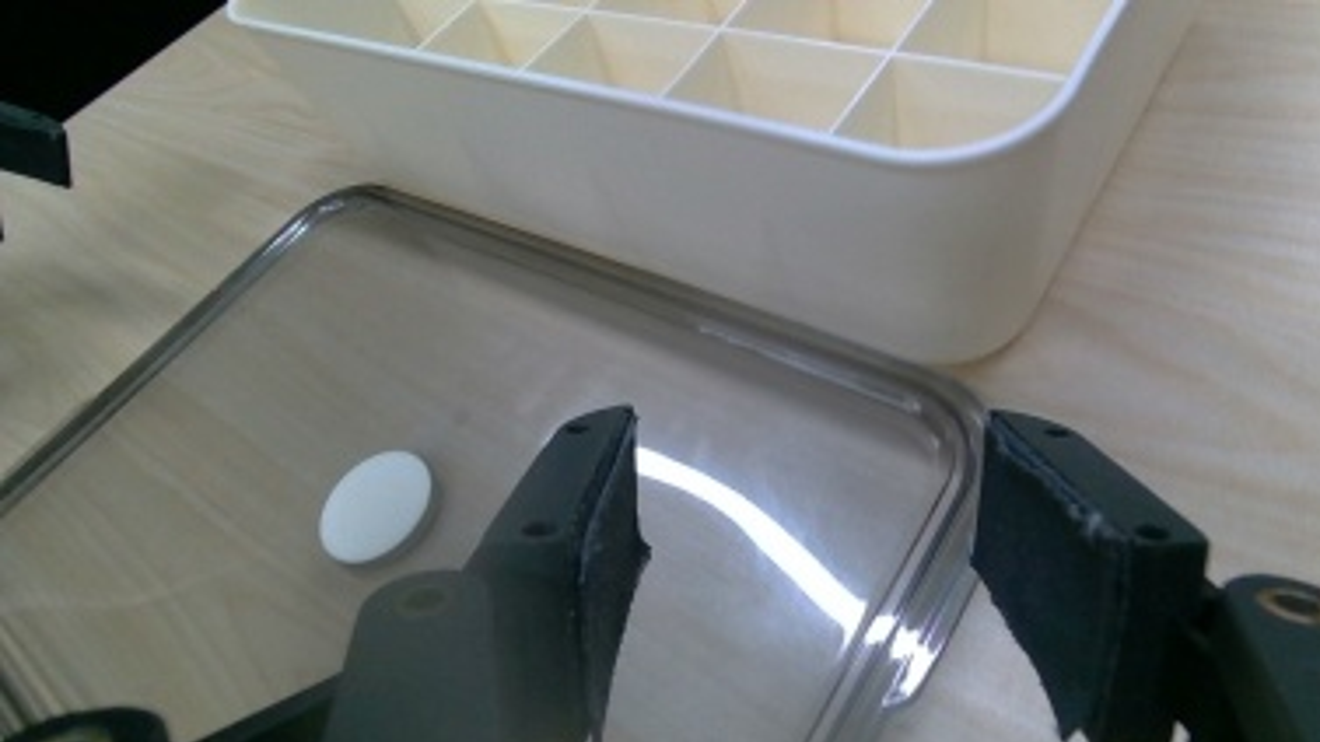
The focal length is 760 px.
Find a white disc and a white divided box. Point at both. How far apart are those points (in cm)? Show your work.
White disc: at (379, 505), depth ~ 21.5 cm
White divided box: at (831, 159), depth ~ 15.1 cm
Gap in the image plane ~ 14.2 cm
Depth gap = 21.5 - 15.1 = 6.4 cm
Distance = sqrt(gap in the image plane**2 + depth gap**2) = sqrt(14.2**2 + 6.4**2) = 15.6 cm
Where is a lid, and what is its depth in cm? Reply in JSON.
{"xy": [414, 330], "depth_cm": 26.1}
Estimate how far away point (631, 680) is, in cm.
17.7
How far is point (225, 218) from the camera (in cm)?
33.4
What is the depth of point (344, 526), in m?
0.214
